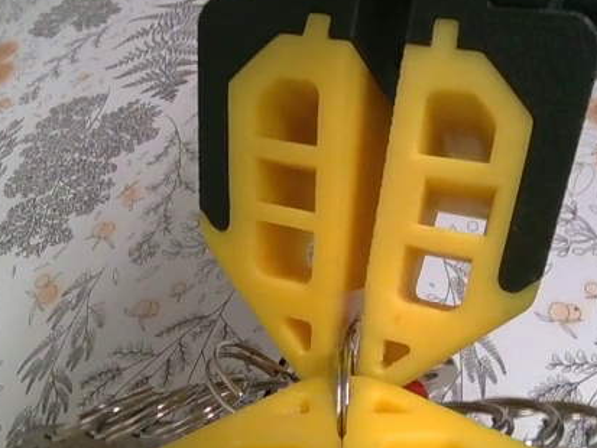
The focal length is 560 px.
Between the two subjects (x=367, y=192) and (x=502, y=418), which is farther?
(x=502, y=418)

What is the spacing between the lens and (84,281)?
0.32m

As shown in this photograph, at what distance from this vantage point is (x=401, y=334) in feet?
0.30

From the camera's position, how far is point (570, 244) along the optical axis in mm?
267

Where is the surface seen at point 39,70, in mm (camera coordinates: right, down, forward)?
(-219, -131, 482)

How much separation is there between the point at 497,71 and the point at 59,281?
0.30 meters

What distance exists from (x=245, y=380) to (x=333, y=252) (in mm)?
174

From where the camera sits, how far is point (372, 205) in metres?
0.11

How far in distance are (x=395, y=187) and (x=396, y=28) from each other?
0.04 m

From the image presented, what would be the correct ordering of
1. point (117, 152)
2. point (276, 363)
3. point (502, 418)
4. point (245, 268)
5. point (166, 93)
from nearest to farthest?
point (245, 268)
point (502, 418)
point (276, 363)
point (117, 152)
point (166, 93)

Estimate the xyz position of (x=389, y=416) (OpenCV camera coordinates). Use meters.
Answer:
(0.012, 0.026, 0.076)

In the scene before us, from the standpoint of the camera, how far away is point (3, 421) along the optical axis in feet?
0.89

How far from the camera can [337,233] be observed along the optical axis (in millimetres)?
91

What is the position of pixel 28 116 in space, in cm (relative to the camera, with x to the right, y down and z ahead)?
(-20.7, -8.3, 43.9)

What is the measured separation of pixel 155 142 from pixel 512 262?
335mm

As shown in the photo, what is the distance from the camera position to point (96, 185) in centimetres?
36.8

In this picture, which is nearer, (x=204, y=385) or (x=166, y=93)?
(x=204, y=385)

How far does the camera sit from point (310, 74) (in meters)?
0.09

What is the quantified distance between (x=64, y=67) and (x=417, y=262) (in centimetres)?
45.9

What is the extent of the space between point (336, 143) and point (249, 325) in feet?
0.66

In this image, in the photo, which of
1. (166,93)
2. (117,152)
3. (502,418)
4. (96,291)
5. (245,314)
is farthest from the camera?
(166,93)

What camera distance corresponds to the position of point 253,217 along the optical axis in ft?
0.31
